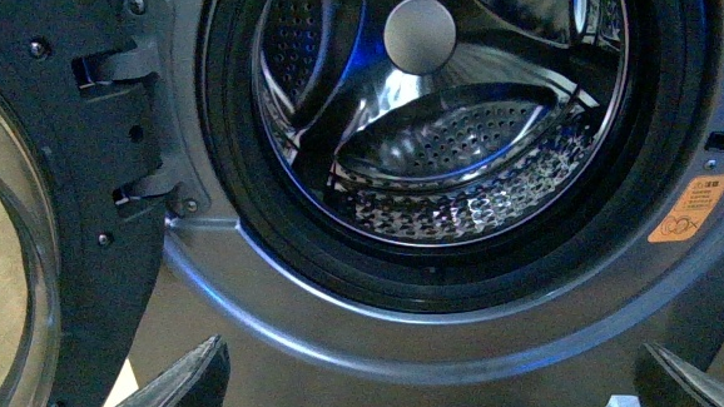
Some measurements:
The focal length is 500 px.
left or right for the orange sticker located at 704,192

Right

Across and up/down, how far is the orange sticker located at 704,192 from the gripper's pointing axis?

Right: 0.25 m, then down: 0.08 m

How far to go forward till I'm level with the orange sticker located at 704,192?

0.29 m

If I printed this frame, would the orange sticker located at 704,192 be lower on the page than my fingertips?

No

